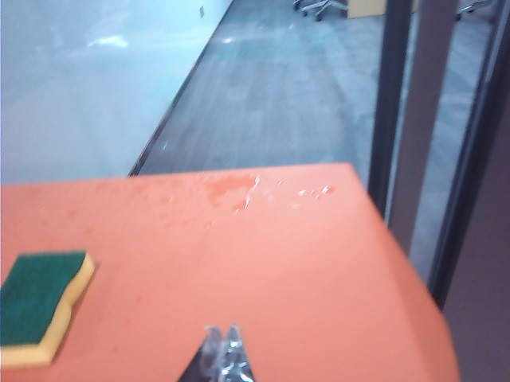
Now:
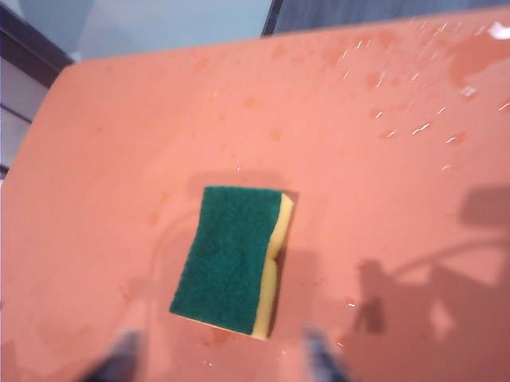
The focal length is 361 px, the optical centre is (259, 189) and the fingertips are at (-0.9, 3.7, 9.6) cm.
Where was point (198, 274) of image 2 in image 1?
out of view
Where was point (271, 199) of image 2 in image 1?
[75, 257]
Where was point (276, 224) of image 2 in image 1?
[77, 274]
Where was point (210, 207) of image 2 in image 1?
[20, 268]
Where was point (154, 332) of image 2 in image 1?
out of view
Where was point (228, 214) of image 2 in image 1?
[35, 271]
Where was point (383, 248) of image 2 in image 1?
[160, 287]
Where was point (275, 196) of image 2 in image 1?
[80, 255]
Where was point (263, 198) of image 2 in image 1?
[68, 257]
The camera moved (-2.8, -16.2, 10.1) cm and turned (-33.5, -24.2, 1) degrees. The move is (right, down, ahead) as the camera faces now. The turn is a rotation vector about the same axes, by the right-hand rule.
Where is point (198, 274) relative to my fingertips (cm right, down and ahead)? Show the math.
In image 1: out of view, so can't triangulate
Estimated depth: about 27.0 cm
Right of the camera = (x - centre x) * depth / focal length = (198 - 259) * 27.0 / 361 = -4.6 cm
Down from the camera = (y - centre y) * depth / focal length = (274 - 189) * 27.0 / 361 = 6.4 cm
Offset = (right, down, depth) - fingertips = (-4.6, 6.4, 27.0) - (-0.9, 3.7, 9.6) = (-3.7, 2.7, 17.4) cm
Between the fingers? no
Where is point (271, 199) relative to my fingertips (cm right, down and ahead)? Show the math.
In image 1: (75, 257)
Lens distortion: small
Without the rotation = (75, 257) rotated by (33.5, 24.2, -1) degrees = (239, 40)
Shift in y = 40 - 199 = -159 px
Pixels from centre = 40 - 189 = -149 px
Depth = (focal length * move down - pixels from centre * move ahead) / shift = (361 * (-16.2) - (-149) * 10.1) / (-159) = (-5848.2 - (-1504.9)) / (-159) = -4343.3 / (-159) = 27.3 cm
Right of the camera = (x - centre x) * depth / focal length = (271 - 259) * 27.3 / 361 = 0.9 cm
Down from the camera = (y - centre y) * depth / focal length = (199 - 189) * 27.3 / 361 = 0.8 cm
Offset = (right, down, depth) - fingertips = (0.9, 0.8, 27.3) - (-0.9, 3.7, 9.6) = (1.8, -2.9, 17.7) cm
Between the fingers? no
